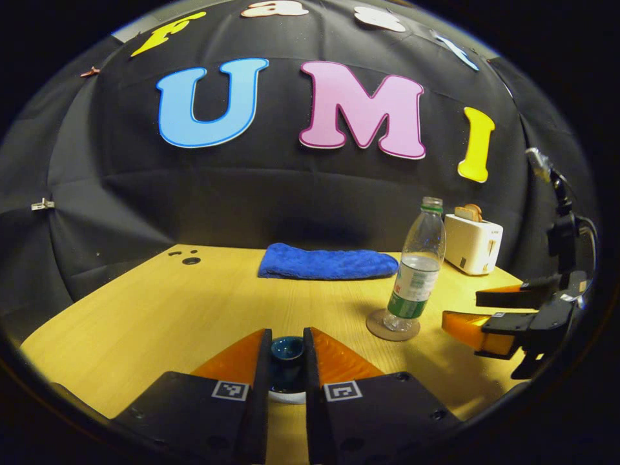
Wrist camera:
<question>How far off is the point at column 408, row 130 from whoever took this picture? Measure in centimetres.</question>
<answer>46.0</answer>
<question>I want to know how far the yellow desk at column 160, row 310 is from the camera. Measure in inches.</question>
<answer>10.5</answer>
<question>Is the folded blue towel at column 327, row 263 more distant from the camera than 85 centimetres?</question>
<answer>no</answer>
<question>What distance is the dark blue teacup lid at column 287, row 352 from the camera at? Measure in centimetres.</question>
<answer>11.1</answer>
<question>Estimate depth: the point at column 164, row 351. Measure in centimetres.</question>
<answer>17.9</answer>
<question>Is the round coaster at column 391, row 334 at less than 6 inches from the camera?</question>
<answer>no</answer>
